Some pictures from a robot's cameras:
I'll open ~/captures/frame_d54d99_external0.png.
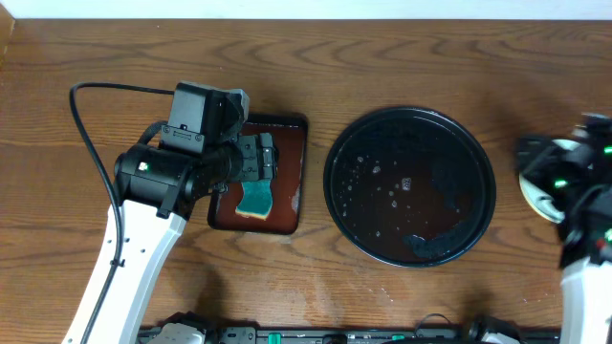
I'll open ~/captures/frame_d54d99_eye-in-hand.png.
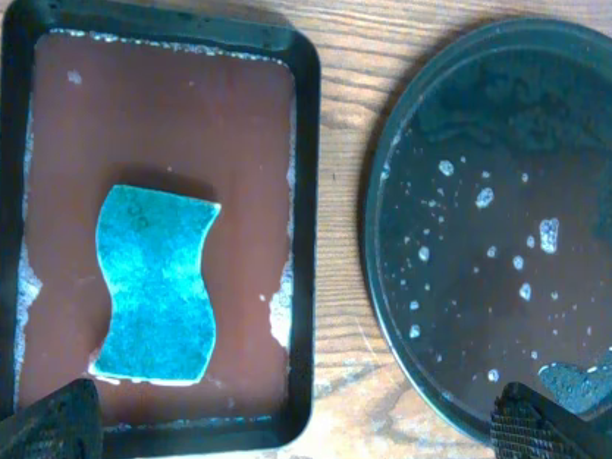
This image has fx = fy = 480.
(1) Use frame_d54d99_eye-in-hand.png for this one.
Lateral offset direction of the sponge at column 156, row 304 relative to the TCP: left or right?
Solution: left
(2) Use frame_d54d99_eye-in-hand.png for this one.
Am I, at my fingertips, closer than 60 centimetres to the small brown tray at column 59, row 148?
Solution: Yes.
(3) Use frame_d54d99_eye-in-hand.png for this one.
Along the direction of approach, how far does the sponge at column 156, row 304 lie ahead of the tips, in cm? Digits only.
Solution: 17.3
